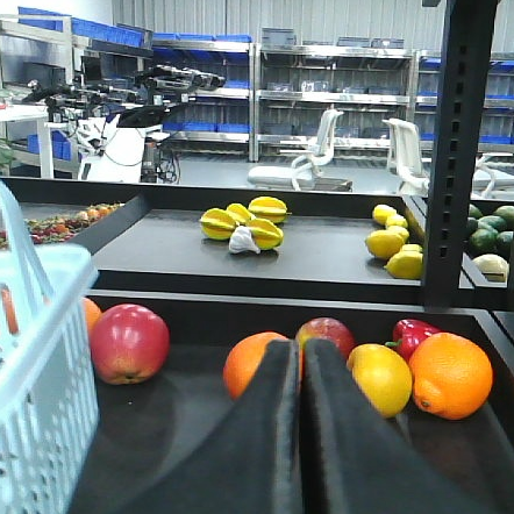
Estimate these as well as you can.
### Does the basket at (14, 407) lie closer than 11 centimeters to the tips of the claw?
no

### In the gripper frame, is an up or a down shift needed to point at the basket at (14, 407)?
down

